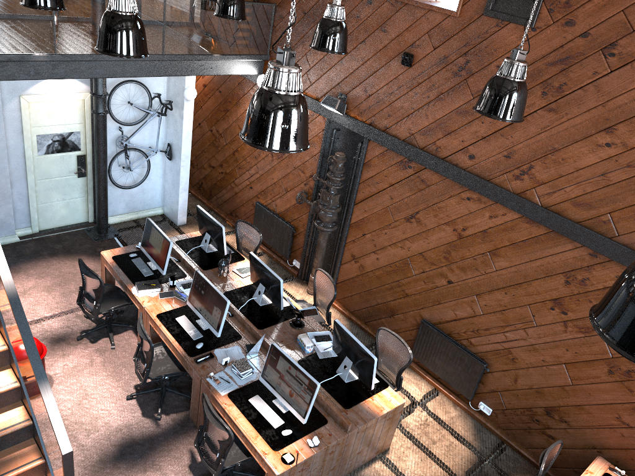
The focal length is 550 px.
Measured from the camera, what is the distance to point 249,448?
522cm

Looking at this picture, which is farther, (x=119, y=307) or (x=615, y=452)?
(x=119, y=307)

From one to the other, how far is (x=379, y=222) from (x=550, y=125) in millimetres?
2652

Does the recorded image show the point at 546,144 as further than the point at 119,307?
No

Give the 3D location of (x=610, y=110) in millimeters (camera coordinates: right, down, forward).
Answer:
(2708, -1183, 5082)

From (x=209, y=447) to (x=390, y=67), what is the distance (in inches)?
189

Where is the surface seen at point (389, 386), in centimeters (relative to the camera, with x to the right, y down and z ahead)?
(80, 166, 614)

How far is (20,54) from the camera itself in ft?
20.3

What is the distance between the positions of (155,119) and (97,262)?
257 cm

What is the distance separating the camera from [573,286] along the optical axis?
224 inches

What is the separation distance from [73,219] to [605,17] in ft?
26.7

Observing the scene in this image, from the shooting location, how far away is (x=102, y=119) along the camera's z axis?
821 cm

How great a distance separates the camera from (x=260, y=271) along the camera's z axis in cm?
689

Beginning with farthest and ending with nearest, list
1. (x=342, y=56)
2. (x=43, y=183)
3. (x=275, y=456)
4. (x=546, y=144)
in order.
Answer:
1. (x=43, y=183)
2. (x=342, y=56)
3. (x=546, y=144)
4. (x=275, y=456)

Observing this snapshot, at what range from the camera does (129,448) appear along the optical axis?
5718 mm

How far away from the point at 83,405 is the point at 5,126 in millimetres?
4299

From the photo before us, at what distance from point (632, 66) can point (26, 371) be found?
5.85m

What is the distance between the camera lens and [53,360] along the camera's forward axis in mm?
6585

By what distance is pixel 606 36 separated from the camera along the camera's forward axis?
4976mm

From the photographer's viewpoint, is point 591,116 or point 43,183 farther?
point 43,183

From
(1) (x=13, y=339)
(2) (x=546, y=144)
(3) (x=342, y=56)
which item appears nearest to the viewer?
(1) (x=13, y=339)

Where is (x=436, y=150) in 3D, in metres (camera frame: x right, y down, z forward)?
(1.43, -1.05, 6.58)

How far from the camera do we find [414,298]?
7343mm
